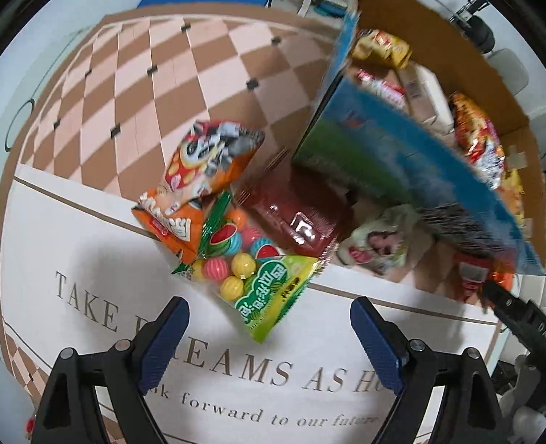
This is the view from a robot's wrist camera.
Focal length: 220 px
**What is the distance between the camera and pixel (298, 255)? Tell me briefly.**
It's about 7 inches away.

**What is the distance between the camera and pixel (426, 260)? Tell me briefly.**
It's about 8 inches away.

**What is the distance between the camera and pixel (194, 322)? Tell me briefly.**
It's about 6 inches away.

**What is the distance between the camera and pixel (303, 58)? Tell me briefly.**
It's about 8 inches away.

